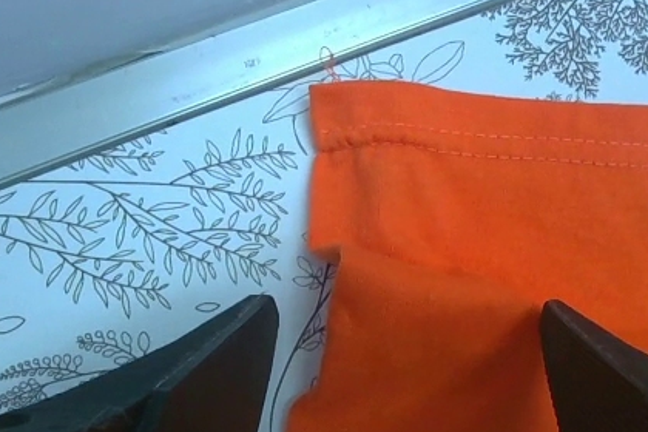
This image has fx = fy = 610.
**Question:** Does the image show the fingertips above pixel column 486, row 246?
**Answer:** No

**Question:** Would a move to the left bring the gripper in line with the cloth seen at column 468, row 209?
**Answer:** No

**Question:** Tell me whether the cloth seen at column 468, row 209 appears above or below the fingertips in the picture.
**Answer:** Above

